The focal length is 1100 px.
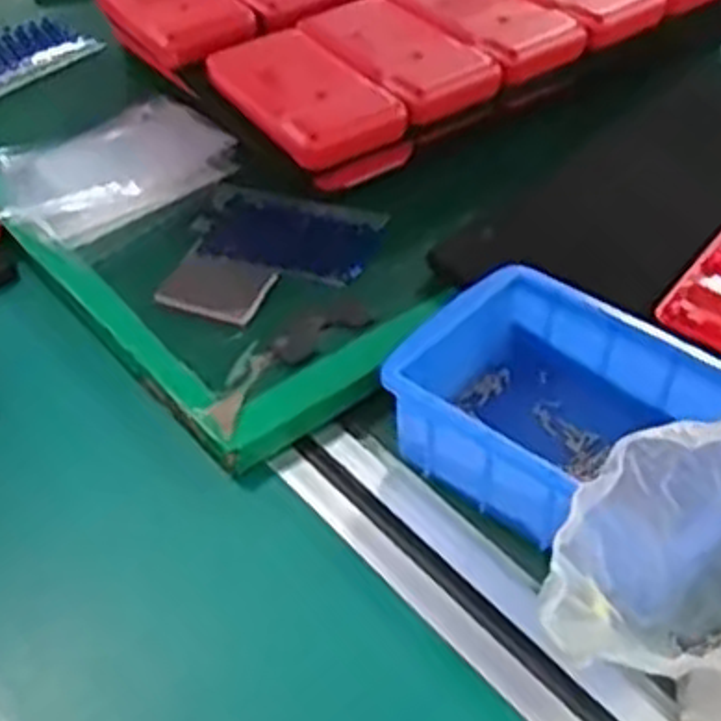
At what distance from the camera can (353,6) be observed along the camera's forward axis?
2.169 ft

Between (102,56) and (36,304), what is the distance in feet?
0.777

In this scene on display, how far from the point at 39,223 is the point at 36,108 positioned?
18.4cm

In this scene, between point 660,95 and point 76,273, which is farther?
point 660,95

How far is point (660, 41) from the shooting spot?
0.695 meters

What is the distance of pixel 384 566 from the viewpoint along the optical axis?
0.453 m

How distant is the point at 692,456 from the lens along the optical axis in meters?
0.369

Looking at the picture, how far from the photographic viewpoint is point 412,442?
47.9 cm

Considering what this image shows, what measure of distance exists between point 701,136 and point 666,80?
0.042 metres

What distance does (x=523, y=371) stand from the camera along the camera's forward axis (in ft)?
1.720

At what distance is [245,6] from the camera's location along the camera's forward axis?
657 mm

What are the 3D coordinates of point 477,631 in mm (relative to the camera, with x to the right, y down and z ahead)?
(46, 109, 447)

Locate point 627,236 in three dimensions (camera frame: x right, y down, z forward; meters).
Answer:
(0.148, -0.070, 0.625)

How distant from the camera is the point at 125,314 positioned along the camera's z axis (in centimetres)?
53.5

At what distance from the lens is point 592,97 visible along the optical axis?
0.668m

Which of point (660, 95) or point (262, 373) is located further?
point (660, 95)

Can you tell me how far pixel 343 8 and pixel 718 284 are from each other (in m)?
0.282

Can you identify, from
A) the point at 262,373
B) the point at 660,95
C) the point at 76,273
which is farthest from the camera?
the point at 660,95

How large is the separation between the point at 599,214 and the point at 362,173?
139mm

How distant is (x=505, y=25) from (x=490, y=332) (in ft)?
0.723

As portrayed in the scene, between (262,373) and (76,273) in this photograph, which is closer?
(262,373)

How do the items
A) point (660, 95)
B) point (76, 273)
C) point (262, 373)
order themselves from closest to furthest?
point (262, 373), point (76, 273), point (660, 95)

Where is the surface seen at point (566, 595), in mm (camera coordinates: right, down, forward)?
(64, 74, 352)
